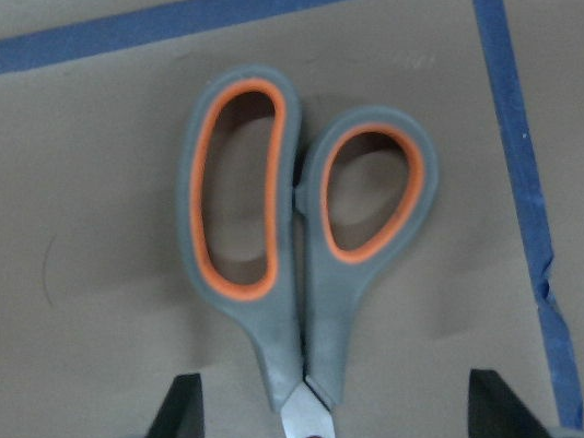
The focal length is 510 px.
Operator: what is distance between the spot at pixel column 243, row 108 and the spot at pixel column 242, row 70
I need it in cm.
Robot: Somewhere around 1.2 cm.
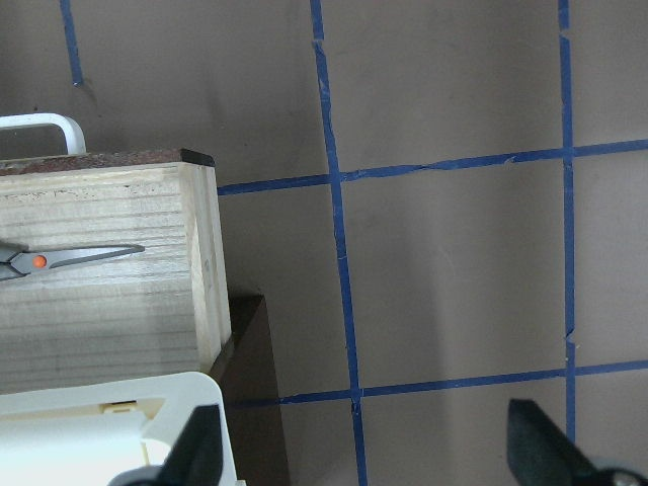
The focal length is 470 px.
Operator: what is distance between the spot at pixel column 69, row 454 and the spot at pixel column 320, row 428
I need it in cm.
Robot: Somewhere around 33.3 cm.
